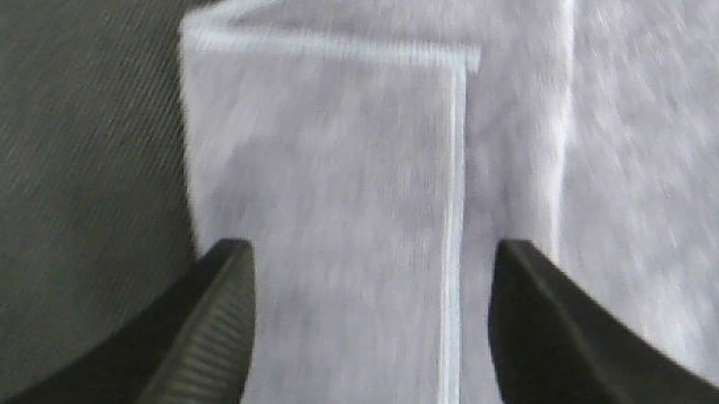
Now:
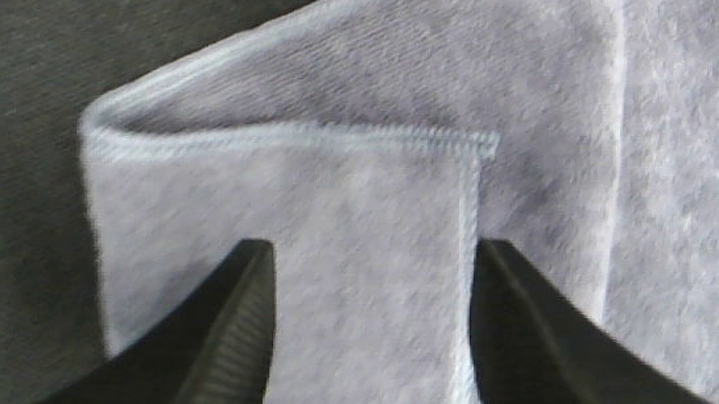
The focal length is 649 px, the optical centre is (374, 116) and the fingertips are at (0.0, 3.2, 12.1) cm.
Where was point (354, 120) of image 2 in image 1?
[373, 40]
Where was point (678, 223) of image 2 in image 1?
[621, 133]
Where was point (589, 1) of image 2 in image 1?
out of view
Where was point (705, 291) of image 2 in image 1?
[644, 187]
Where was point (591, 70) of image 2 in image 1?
[549, 6]
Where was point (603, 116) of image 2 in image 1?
[558, 40]
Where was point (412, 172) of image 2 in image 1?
[416, 78]
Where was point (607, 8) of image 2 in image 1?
out of view
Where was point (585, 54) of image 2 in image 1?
out of view
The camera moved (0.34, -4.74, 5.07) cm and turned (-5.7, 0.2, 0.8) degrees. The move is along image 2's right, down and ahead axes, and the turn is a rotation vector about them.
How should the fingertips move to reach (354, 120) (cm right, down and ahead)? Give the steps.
Match in image 1: (373, 40)
Lens distortion: small
With the camera's turn undone = (373, 40) rotated by (5.7, -0.2, -0.8) degrees = (369, -26)
Shift in y = -26 - 120 = -146 px
Pixels from centre = -26 - 116 = -142 px
Depth = (focal length · move down - pixels from centre · move ahead) / shift = (649 · (-4.74) - (-142) · 5.07) / (-146) = (-3076.26 - (-719.94)) / (-146) = -2356.32 / (-146) = 16.1 cm
Right of the camera = (x - centre x) · depth / focal length = (354 - 374) · 16.1 / 649 = -0.5 cm
Down from the camera = (y - centre y) · depth / focal length = (120 - 116) · 16.1 / 649 = 0.1 cm
Offset = (right, down, depth) - fingertips = (-0.5, 0.1, 16.1) - (0.0, 3.2, 12.1) = (-0.5, -3.1, 4.0) cm
Between the fingers? no
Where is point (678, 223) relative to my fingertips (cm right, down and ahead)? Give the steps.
Match in image 1: (621, 133)
Lens distortion: small
With the camera's turn undone = (621, 133) rotated by (5.7, -0.2, -0.8) degrees = (619, 65)
Shift in y = 65 - 223 = -158 px
Pixels from centre = 65 - 116 = -51 px
Depth = (focal length · move down - pixels from centre · move ahead) / shift = (649 · (-4.74) - (-51) · 5.07) / (-158) = (-3076.26 - (-258.57)) / (-158) = -2817.69 / (-158) = 17.8 cm
Right of the camera = (x - centre x) · depth / focal length = (678 - 374) · 17.8 / 649 = 8.3 cm
Down from the camera = (y - centre y) · depth / focal length = (223 - 116) · 17.8 / 649 = 2.9 cm
Offset = (right, down, depth) - fingertips = (8.3, 2.9, 17.8) - (0.0, 3.2, 12.1) = (8.3, -0.3, 5.7) cm
Between the fingers? no
